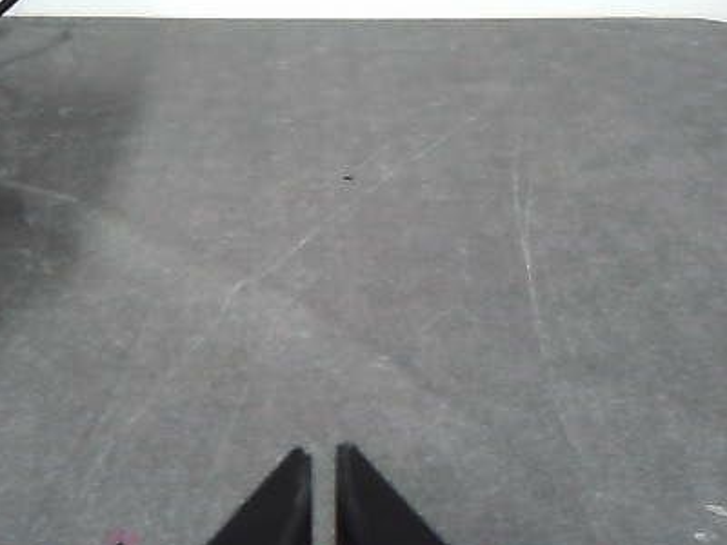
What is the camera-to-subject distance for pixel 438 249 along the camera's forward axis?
15.64 inches

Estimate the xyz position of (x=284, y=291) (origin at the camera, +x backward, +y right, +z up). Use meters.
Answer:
(-0.362, -0.035, -0.008)

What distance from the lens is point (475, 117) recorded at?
1.757ft

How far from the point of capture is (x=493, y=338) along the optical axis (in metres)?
0.342

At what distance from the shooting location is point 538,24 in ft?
2.346

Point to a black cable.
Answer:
(2, 4)

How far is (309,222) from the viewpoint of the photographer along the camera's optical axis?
0.412 m

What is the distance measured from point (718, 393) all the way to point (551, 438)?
0.246 feet

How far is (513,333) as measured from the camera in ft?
1.137

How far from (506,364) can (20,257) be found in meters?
0.223

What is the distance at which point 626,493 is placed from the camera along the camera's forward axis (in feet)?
0.910

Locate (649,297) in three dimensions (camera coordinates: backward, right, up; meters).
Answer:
(-0.374, 0.127, -0.011)

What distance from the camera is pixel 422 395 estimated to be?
31.1cm

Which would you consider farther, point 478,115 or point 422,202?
point 478,115

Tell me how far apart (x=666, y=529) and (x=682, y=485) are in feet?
0.070

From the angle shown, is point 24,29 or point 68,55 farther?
point 24,29

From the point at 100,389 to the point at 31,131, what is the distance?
242 mm

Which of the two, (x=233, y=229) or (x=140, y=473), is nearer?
(x=140, y=473)
